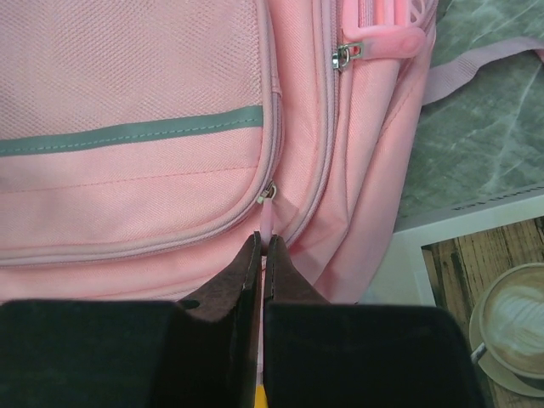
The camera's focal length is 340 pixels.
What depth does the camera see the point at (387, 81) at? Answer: 0.157 m
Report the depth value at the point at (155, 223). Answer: 0.160 m
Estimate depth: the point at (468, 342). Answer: 0.191 m
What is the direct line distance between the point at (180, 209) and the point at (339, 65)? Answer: 0.099 m
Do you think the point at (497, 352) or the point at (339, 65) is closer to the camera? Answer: the point at (339, 65)
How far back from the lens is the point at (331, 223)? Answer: 0.167 m
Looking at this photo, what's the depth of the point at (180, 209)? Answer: 0.157 m
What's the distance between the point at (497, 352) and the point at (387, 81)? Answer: 0.165 m
